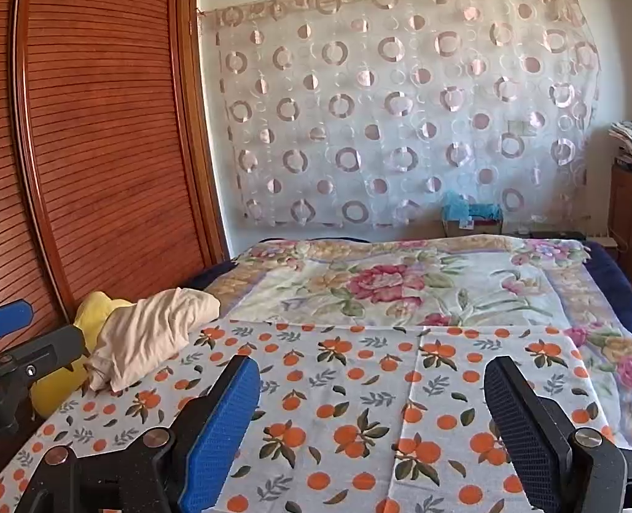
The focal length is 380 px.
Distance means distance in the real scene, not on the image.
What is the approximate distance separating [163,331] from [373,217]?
1.808 m

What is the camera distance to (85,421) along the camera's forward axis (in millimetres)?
374

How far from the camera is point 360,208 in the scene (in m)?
2.189

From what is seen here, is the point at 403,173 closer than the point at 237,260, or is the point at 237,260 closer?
the point at 237,260

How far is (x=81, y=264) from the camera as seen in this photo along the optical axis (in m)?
0.891

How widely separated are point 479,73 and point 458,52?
0.158 m

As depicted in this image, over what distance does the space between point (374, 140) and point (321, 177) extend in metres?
0.378

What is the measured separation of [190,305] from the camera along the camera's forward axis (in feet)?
1.812

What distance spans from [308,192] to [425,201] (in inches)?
27.09

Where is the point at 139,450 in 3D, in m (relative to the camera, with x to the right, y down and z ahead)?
(-0.044, 0.045, 0.076)

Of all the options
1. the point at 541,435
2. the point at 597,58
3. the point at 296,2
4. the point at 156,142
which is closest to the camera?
the point at 541,435

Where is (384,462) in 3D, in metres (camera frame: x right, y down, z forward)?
(0.053, 0.176, 0.289)

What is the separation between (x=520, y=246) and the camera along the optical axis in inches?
50.92

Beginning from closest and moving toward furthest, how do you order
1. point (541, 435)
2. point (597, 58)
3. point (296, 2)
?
point (541, 435) → point (597, 58) → point (296, 2)

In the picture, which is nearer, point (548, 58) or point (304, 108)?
point (548, 58)

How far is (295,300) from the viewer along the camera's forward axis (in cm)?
117.4

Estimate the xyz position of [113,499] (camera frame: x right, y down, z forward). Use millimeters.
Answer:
(-51, 56, 68)

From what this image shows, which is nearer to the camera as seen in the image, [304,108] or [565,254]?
[565,254]

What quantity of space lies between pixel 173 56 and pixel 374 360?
129.9cm

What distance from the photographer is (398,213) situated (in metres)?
2.136

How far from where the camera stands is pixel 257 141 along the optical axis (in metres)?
2.208

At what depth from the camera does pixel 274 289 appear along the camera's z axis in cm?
121.6

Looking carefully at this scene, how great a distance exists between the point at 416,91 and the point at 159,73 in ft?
4.315
